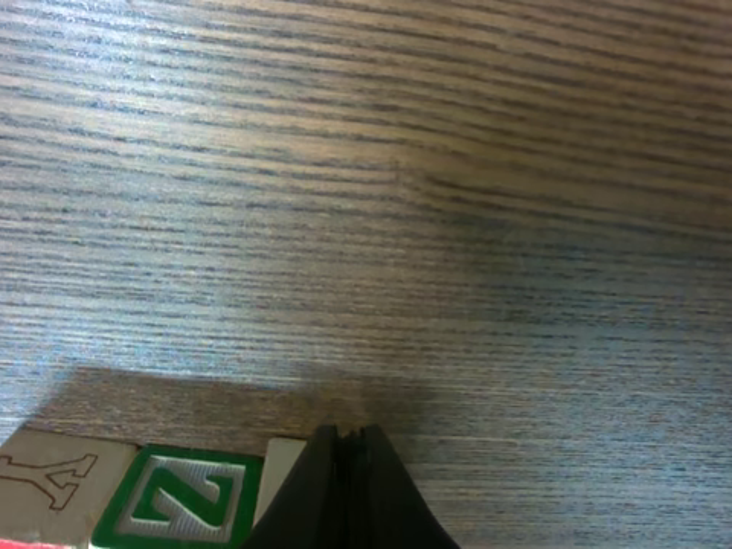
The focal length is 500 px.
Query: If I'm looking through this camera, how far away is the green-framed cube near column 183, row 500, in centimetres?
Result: 10.2
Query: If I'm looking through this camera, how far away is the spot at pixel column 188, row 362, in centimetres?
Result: 11.2
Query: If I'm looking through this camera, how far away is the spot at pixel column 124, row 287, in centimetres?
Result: 10.6
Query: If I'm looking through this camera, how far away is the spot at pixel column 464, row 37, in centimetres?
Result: 9.4
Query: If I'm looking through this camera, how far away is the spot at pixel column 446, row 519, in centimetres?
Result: 13.1
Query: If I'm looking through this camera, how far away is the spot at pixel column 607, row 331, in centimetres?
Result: 11.6
